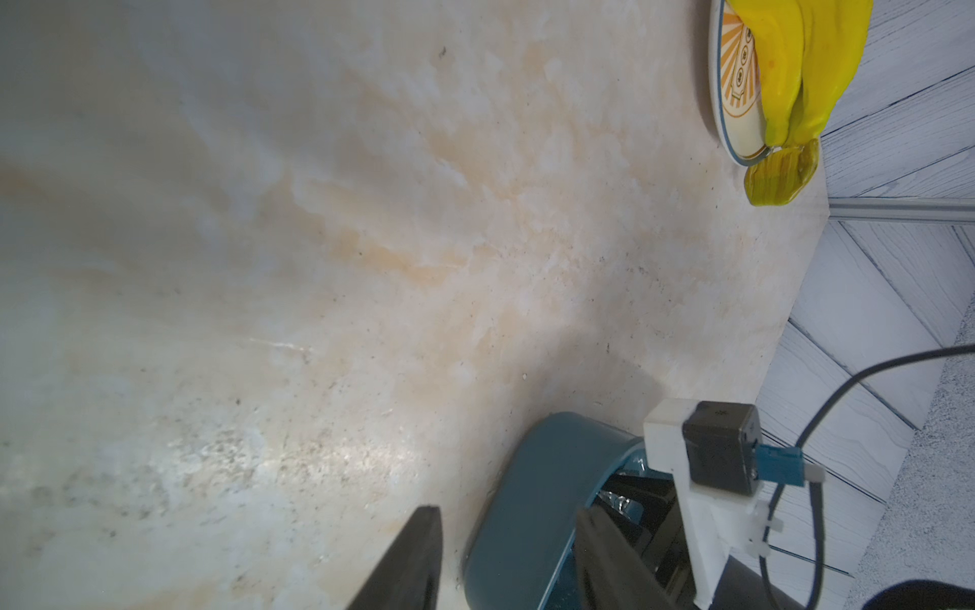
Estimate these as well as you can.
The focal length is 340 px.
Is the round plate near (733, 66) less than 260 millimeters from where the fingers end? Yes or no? No
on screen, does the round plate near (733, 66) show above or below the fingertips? Above
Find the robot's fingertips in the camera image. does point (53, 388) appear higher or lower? Higher
